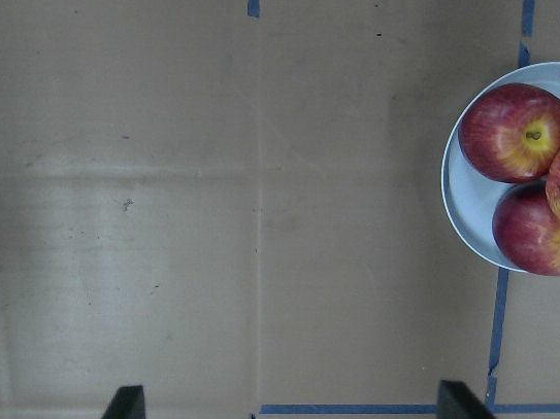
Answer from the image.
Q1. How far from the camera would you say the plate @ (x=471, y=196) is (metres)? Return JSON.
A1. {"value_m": 0.426}

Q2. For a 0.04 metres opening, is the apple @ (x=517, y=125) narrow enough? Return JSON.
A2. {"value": false}

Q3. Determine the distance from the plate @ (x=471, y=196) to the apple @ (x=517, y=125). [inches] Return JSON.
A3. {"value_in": 3.4}

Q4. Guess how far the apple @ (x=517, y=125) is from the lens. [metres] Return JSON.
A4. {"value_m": 0.353}

